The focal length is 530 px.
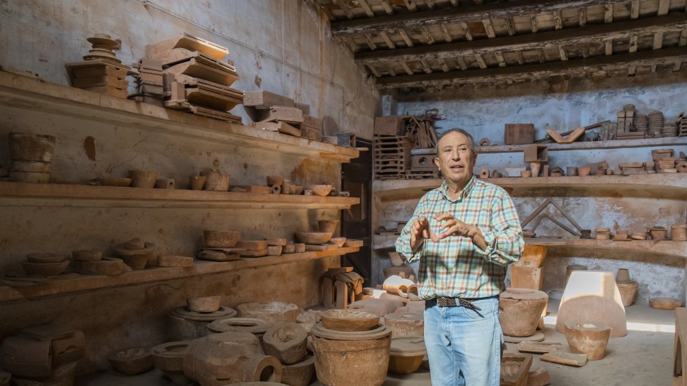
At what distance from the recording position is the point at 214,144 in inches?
262

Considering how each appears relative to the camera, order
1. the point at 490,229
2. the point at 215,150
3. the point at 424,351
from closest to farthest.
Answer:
the point at 490,229 → the point at 424,351 → the point at 215,150

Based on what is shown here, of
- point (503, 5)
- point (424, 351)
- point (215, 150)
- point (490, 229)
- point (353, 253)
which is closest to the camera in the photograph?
point (490, 229)

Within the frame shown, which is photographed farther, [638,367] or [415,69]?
[415,69]

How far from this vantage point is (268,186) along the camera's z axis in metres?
7.09

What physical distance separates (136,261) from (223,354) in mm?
1434

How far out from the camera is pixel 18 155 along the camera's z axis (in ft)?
14.0

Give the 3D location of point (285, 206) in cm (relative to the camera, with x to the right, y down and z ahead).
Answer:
(-86, 20, 786)

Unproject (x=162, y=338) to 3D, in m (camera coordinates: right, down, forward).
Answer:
(-1.99, 1.61, 5.91)

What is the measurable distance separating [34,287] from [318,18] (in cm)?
646

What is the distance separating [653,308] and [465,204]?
8168mm

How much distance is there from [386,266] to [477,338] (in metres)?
8.60

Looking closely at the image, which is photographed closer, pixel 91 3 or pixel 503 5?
pixel 91 3

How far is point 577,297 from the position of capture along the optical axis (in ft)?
22.9

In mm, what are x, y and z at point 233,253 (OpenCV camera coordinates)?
(-1257, 697, 6110)

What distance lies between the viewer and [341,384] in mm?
4321

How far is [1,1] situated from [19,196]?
1.66 metres

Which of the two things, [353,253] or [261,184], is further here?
[353,253]

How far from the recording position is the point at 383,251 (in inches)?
452

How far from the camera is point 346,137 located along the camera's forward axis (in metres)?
8.49

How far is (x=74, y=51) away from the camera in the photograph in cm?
512

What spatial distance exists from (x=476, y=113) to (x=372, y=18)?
3.61 m

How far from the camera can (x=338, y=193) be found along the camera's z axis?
27.1 ft
